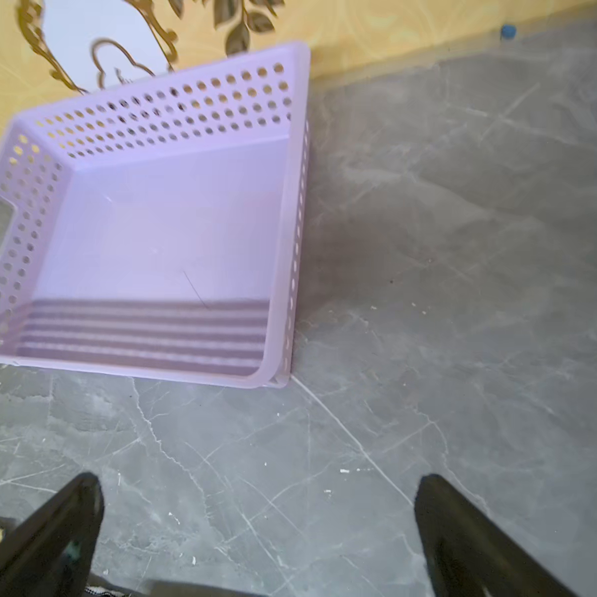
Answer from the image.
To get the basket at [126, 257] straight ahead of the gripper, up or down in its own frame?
down
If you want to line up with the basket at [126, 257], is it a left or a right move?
left
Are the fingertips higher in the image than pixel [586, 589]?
yes
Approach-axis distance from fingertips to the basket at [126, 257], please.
28.0 cm
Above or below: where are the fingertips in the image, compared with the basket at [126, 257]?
below
